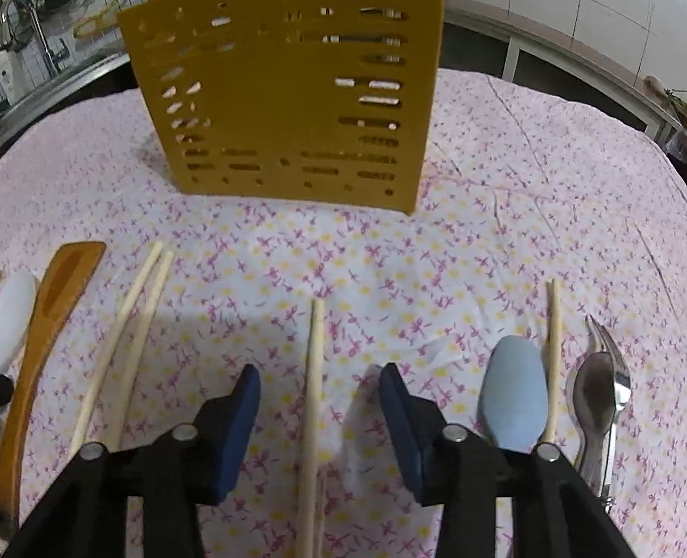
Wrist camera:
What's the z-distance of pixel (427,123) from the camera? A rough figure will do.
approximately 137 mm
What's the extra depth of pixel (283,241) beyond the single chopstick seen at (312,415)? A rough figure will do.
approximately 49 mm
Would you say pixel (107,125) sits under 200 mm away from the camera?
nope
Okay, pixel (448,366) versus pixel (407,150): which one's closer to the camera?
pixel (448,366)
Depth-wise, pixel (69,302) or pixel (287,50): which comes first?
pixel (287,50)
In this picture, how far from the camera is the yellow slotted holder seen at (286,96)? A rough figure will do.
approximately 134 mm
